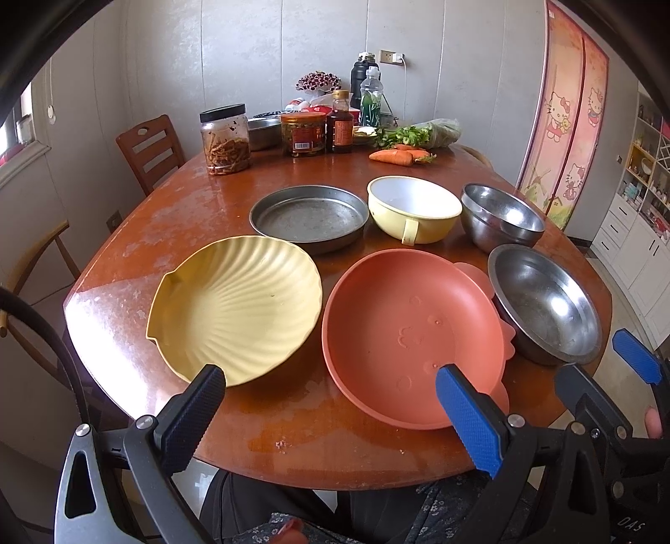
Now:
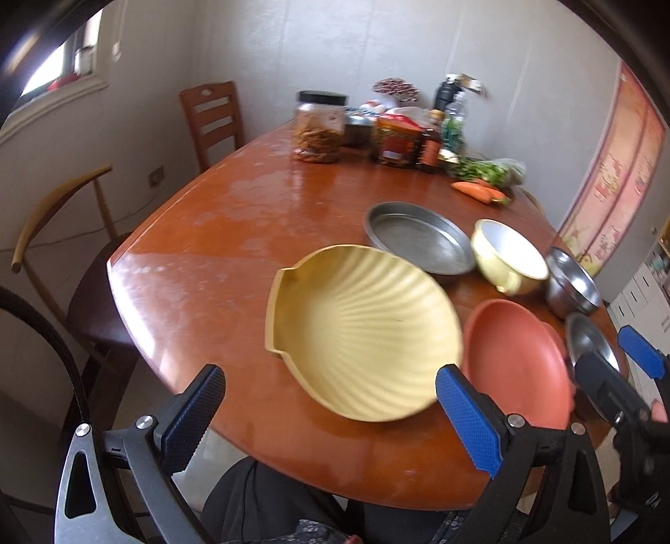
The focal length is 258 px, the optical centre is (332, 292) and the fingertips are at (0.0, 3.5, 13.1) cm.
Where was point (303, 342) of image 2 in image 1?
[185, 333]
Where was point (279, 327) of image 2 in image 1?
[162, 323]
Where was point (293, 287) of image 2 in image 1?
[177, 288]
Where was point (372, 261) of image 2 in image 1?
[247, 248]
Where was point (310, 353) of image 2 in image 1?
[190, 340]
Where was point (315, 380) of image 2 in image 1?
[187, 362]
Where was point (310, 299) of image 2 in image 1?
[193, 296]
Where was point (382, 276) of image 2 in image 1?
[257, 259]
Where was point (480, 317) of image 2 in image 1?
[355, 271]
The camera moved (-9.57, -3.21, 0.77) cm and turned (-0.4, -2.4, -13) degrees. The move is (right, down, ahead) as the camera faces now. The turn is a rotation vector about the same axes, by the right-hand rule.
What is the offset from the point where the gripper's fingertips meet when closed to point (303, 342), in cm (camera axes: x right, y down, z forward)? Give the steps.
Same point in image 1: (185, 333)
Lens distortion: too large to triangulate
Estimated depth ≈ 18.1 cm
Right of the camera = (x − centre x) × depth / focal length = (303 − 332) × 18.1 / 258 = -2.0 cm
Down from the camera = (y − centre y) × depth / focal length = (342 − 292) × 18.1 / 258 = 3.5 cm
Offset = (right, down, depth) − fingertips = (-2.0, 3.5, 18.1) − (0.0, 3.5, 13.1) = (-2.0, 0.0, 5.0) cm
Between the fingers? no
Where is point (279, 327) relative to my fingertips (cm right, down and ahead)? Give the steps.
Same point in image 1: (162, 323)
Lens distortion: too large to triangulate
Estimated depth ≈ 17.3 cm
Right of the camera = (x − centre x) × depth / focal length = (279 − 332) × 17.3 / 258 = -3.6 cm
Down from the camera = (y − centre y) × depth / focal length = (327 − 292) × 17.3 / 258 = 2.3 cm
Offset = (right, down, depth) − fingertips = (-3.6, 2.3, 17.3) − (0.0, 3.5, 13.1) = (-3.6, -1.2, 4.2) cm
Between the fingers? no
